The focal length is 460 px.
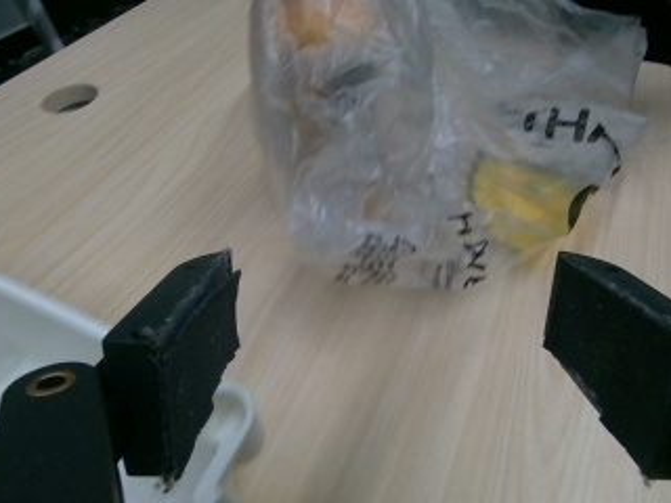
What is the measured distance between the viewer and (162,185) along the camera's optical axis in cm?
33.9

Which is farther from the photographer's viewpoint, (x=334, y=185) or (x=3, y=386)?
(x=3, y=386)

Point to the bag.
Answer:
(433,137)

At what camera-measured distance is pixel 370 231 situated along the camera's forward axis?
0.695ft

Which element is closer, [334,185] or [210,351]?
[210,351]

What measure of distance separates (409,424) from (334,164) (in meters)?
0.13

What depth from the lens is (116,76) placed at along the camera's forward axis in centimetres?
44.8

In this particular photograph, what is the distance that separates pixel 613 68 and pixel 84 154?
1.310 feet

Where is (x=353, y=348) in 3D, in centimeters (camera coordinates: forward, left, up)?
(24.5, -1.0, -5.2)

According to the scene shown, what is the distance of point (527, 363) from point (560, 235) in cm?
7.9

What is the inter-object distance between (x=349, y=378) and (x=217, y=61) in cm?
35.9

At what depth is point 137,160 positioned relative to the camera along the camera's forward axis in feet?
1.18

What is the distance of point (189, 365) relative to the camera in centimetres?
7.5

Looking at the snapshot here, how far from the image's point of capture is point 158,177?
13.58 inches

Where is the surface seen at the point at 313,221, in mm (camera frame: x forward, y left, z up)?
(209, 10, 14)

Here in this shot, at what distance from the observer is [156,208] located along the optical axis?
1.063 feet

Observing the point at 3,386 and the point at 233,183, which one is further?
the point at 233,183

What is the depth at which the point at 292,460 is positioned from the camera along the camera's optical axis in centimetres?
21.0
